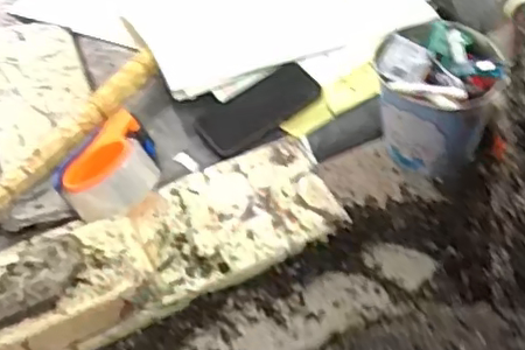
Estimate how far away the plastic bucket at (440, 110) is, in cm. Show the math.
Opposite edges: (440, 19), (440, 181)
True size parallel to the image plane: about 20.5 cm
Apparent size = 181 - 19 = 162 px
Focal length: about 680 px
Depth = focal length * true size / apparent size = 680 * 20.5 / 162 = 86.0 cm
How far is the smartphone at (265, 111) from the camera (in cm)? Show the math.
Opposite edges: (204, 143), (314, 80)
True size parallel to the image plane: about 16.7 cm
Apparent size = sqrt((314 - 204)^2 + (143 - 80)^2) = 127 px
Depth = focal length * true size / apparent size = 680 * 16.7 / 127 = 89.4 cm
